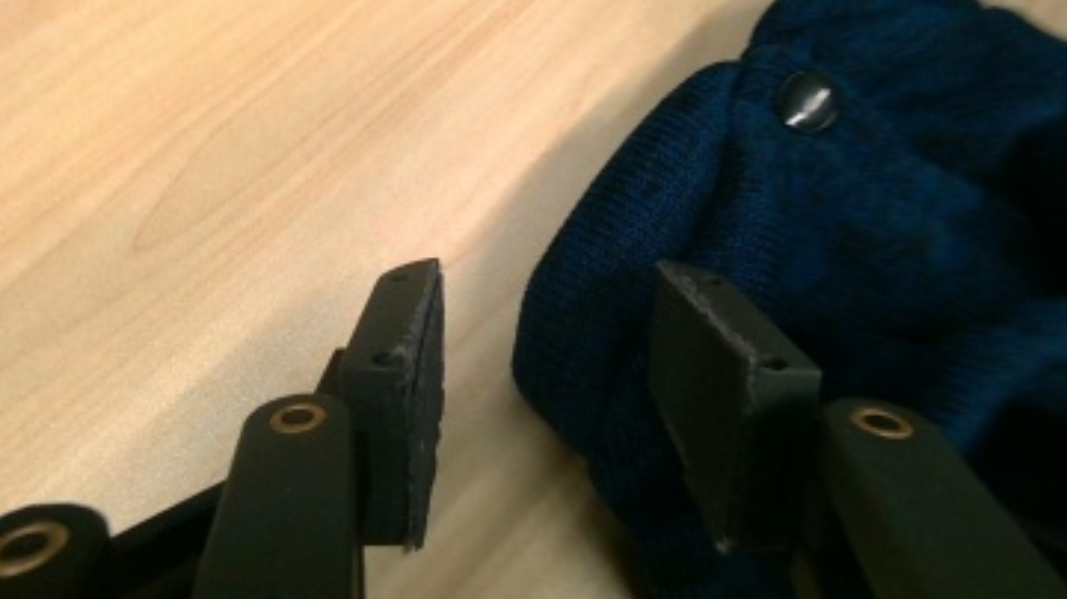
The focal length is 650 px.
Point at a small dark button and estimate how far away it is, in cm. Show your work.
Location: (807, 108)
Endpoints: (778, 102), (837, 102)
Size in pixels = 837 - 778 = 59 px
True size ≈ 1.0 cm
Depth = focal length * true size / size in pixels = 650 * 1.0 / 59 = 11.0 cm
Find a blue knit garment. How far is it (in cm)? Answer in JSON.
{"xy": [914, 229], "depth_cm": 10.6}
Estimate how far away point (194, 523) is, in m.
0.066
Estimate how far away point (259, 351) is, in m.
0.140
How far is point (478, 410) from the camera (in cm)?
13.9
